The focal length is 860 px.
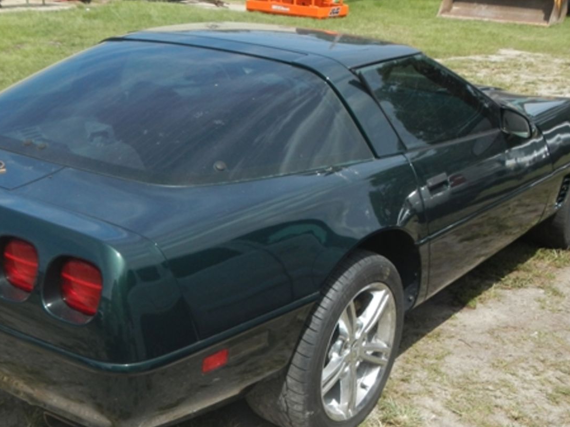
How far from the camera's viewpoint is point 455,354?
4.00 metres

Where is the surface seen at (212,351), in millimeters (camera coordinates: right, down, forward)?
(-213, 408, 2517)

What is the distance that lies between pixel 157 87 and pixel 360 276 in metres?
1.05

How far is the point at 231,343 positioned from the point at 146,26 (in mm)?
12019

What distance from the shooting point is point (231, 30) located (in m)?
3.96

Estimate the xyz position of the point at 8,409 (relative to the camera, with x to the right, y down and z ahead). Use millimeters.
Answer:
(-1057, 750, 3199)

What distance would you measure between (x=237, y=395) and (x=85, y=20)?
12.8 m

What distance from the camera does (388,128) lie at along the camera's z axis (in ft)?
11.5

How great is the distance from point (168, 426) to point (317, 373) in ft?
1.98

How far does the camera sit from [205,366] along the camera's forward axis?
99.0 inches

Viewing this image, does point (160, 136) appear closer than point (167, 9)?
Yes

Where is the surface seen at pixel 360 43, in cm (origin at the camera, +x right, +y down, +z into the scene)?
(33, -76, 394)

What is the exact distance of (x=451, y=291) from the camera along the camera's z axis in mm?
4714

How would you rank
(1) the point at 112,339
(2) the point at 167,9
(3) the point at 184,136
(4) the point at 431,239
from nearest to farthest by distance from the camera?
(1) the point at 112,339
(3) the point at 184,136
(4) the point at 431,239
(2) the point at 167,9

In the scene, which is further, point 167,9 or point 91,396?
point 167,9

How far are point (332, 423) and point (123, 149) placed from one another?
1.23 m

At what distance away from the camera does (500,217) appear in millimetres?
4152

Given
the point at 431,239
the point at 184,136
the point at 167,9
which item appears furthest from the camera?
the point at 167,9

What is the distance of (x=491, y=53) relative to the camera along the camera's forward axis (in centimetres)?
1326

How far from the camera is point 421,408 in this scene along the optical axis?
11.5ft

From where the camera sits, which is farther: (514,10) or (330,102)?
(514,10)

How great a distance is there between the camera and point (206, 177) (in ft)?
9.25

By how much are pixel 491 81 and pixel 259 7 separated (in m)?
7.68
